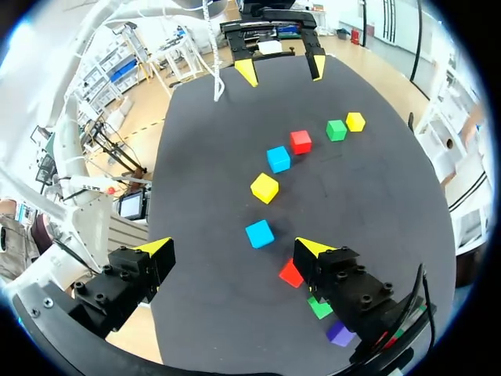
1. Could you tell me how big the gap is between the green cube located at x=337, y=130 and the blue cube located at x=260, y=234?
7.9 in.
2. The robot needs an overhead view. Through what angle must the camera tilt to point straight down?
27 deg.
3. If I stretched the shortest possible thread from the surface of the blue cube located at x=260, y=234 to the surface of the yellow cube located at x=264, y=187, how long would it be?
1.3 in.
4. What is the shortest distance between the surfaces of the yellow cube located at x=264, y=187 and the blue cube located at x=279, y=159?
0.8 in.
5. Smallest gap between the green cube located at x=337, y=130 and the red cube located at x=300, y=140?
2.0 in.
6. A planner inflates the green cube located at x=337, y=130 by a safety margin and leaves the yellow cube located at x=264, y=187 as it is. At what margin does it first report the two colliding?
5.9 in.
